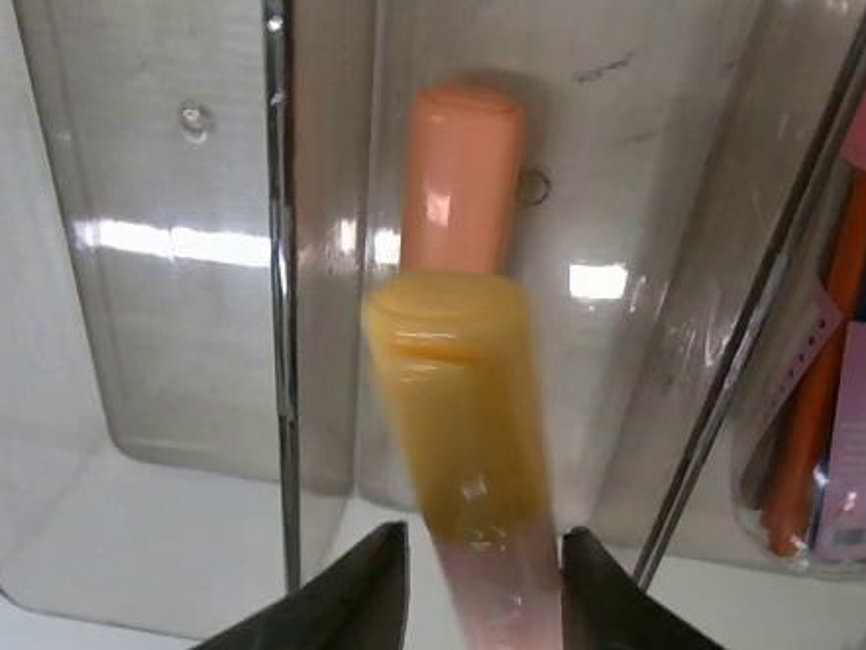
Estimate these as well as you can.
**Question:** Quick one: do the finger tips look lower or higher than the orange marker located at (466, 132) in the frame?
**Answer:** lower

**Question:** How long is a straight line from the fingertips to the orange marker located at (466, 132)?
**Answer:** approximately 81 mm

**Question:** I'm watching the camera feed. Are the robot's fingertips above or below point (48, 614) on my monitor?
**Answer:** above

